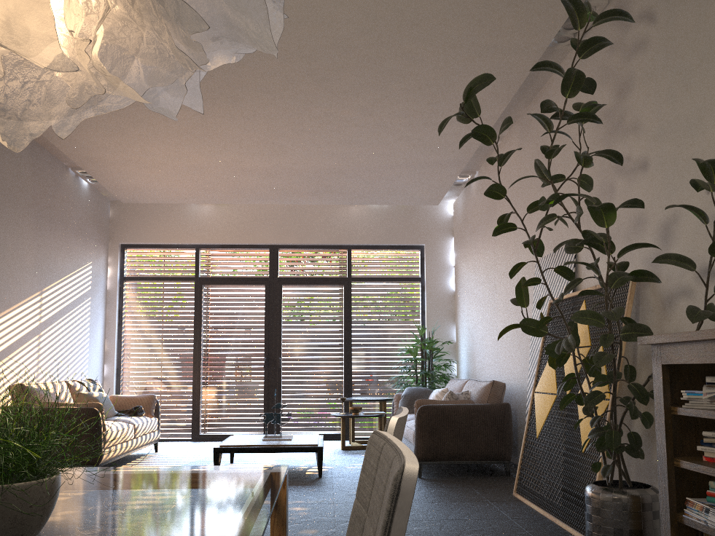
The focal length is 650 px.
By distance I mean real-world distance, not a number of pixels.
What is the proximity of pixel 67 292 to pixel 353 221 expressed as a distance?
409 cm

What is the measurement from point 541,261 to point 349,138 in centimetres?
236

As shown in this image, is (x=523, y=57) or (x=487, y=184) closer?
(x=523, y=57)

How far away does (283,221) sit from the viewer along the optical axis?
9723 millimetres

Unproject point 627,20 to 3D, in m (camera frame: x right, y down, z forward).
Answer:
(1.52, -1.39, 3.72)

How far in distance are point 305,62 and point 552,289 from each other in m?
2.74

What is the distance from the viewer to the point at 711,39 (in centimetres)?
336

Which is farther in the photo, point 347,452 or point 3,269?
point 347,452

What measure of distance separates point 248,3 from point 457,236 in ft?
27.7

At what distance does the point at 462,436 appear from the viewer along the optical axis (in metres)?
6.05

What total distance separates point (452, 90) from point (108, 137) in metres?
3.54

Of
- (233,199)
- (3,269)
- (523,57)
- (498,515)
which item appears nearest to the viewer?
(498,515)

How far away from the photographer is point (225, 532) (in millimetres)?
1176

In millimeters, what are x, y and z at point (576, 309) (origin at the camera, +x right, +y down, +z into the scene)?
(1630, 312, 4795)

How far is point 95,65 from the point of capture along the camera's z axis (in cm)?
136

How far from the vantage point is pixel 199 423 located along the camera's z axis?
365 inches

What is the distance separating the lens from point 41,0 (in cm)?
116

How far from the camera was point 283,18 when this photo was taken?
1408 millimetres

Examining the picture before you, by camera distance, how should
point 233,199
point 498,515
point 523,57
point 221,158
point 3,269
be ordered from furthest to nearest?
point 233,199 > point 221,158 > point 3,269 > point 523,57 > point 498,515

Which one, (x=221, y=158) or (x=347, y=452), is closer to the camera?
(x=221, y=158)

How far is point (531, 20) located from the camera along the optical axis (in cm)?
456

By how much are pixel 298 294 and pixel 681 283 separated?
22.1ft

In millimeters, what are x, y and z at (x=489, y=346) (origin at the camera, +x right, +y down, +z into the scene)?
(1568, 933, 7644)
